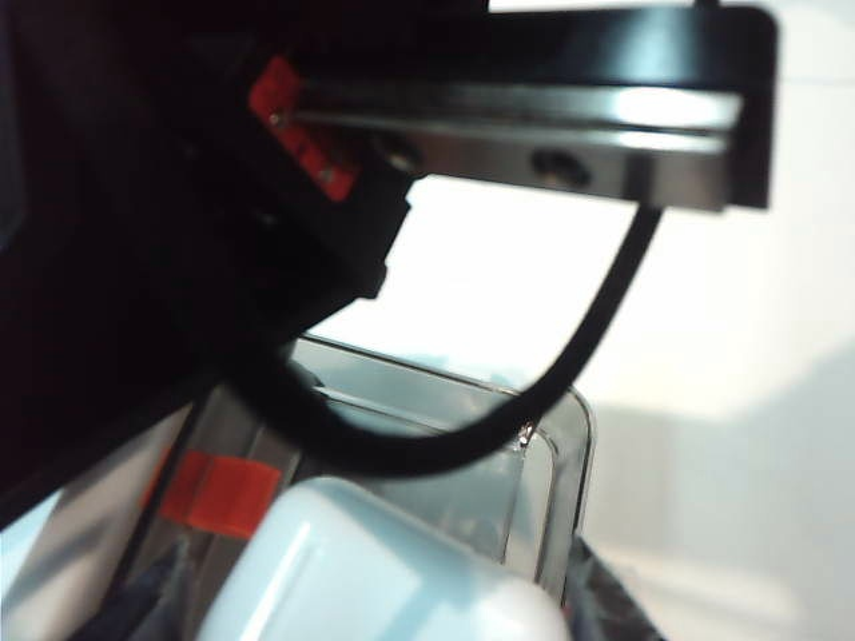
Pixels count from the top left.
- From the wrist camera view, how far is the earphone case located at (381, 581) from the fingertips?
- 11 mm
- From the wrist camera view, how far is the open drawer located at (540, 456) from the fingertips?
A. 184 mm
B. 297 mm
C. 70 mm
D. 114 mm
- A
